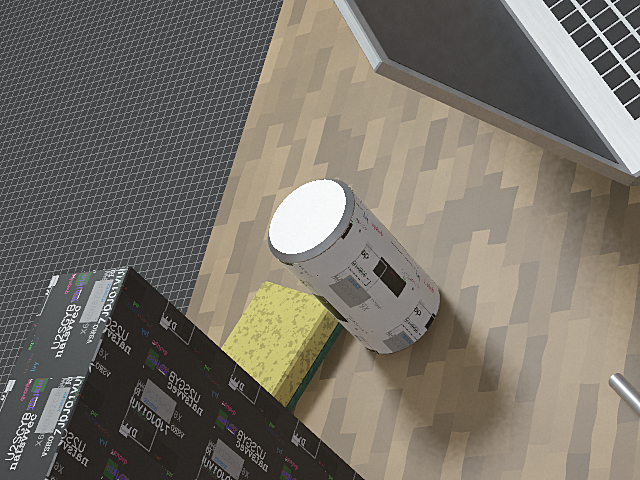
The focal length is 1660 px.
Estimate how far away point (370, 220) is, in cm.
107.4
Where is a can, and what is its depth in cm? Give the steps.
Pixel: (353, 266)
Endpoints: (287, 197), (423, 333)
Span in pixels = sqrt((423 - 287)^2 + (333 - 197)^2) = 192 px
Real span: about 13.2 cm
Depth = focal length * real span / span in pixels = 1660 * 13.2 / 192 = 114.1 cm
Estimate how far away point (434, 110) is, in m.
1.26
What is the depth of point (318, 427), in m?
1.13
